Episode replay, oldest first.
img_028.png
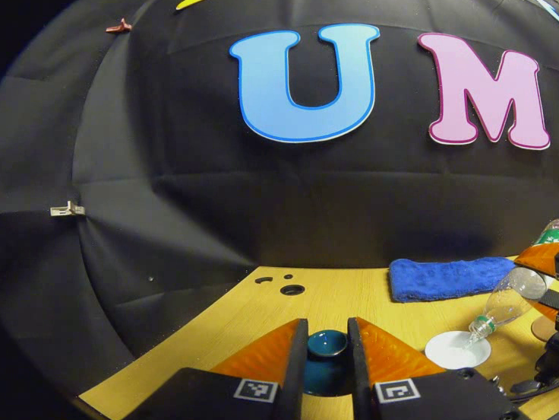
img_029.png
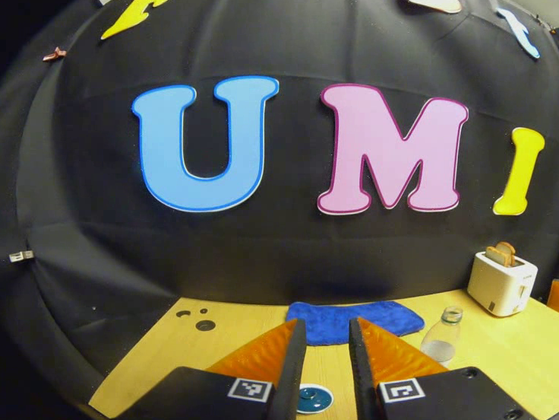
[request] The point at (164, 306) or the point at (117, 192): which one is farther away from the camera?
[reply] the point at (164, 306)
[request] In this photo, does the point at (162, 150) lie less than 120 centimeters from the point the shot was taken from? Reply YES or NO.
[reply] YES
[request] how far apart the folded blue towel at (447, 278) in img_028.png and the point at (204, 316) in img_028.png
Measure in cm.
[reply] 50.1 centimeters
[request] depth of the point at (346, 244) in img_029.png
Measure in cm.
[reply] 53.4 centimeters
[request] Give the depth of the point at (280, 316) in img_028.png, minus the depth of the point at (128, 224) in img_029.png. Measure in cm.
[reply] -15.9 centimeters
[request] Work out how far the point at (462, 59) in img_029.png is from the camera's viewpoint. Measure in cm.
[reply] 36.5 centimeters
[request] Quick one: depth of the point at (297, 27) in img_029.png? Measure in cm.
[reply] 40.6 centimeters
